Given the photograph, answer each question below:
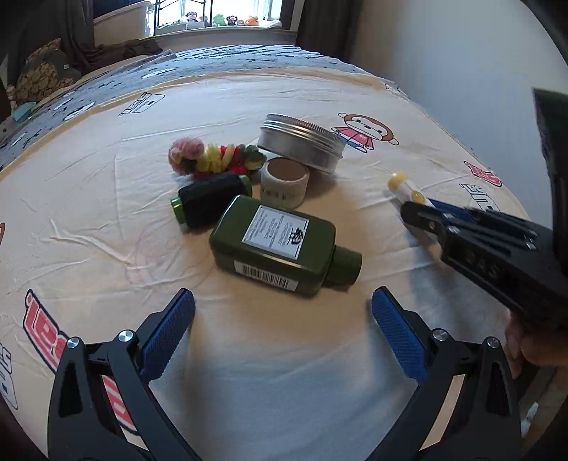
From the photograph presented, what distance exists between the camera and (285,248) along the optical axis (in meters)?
0.11

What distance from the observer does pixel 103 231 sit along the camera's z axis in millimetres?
125

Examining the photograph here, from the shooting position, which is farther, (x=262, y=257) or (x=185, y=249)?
(x=185, y=249)

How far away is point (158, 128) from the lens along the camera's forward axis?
214mm

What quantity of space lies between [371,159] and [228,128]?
162 millimetres

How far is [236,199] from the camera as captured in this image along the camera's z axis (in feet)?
0.41

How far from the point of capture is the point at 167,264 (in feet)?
0.39

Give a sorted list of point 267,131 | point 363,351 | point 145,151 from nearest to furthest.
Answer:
point 363,351, point 267,131, point 145,151

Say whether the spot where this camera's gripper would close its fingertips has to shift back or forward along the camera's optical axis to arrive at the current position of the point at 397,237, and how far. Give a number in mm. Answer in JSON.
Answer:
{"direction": "forward", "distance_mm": 23}

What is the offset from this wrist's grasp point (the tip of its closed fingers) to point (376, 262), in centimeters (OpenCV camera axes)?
(6.3, -1.2, 0.8)

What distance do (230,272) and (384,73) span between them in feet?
5.49

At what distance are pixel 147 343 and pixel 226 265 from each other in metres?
0.06

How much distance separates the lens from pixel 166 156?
18.2 cm

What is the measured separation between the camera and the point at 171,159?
0.15m

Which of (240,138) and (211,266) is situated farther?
(240,138)

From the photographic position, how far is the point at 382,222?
6.36 inches

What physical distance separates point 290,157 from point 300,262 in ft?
0.25

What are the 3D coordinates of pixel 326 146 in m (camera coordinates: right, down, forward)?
(0.029, -0.056, 0.140)

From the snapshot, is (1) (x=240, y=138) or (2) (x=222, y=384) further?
(1) (x=240, y=138)

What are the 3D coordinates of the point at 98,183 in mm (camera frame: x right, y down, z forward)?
(-181, -44, 153)

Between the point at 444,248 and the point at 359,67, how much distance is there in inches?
72.03

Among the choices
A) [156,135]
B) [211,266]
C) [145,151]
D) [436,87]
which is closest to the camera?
[211,266]

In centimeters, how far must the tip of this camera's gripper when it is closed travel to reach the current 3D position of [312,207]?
6.4

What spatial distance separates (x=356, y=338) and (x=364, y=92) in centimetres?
47.8

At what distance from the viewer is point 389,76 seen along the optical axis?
110.1 centimetres

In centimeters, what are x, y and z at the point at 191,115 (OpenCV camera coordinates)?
(-12.0, -14.8, 23.9)

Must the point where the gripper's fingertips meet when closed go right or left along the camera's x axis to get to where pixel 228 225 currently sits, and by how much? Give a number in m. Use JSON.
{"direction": "left", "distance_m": 0.029}
